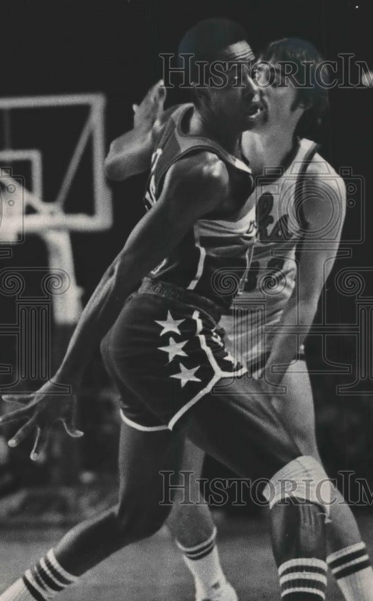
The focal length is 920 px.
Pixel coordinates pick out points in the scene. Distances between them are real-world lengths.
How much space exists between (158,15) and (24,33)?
564 mm

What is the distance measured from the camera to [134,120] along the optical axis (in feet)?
12.4

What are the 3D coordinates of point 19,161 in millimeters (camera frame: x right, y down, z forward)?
(-693, -576, 3802)

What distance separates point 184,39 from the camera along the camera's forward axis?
3.73m

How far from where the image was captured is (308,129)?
12.3ft

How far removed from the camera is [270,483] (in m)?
3.67

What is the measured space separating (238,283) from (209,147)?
0.56m

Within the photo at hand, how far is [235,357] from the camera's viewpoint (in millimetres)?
3722

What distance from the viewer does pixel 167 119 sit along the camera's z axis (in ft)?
12.3

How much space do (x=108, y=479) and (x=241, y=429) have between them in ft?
1.93

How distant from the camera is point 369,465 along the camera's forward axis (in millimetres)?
3736

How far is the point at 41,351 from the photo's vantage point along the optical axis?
150 inches

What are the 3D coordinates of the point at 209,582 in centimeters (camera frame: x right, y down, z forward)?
(9, 115, 376)

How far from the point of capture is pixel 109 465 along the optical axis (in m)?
3.77

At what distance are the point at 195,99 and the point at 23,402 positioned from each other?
143cm

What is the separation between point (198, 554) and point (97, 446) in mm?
598

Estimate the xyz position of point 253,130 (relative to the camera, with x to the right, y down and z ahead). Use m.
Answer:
(0.27, -0.69, 3.72)

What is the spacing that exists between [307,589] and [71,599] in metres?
0.96
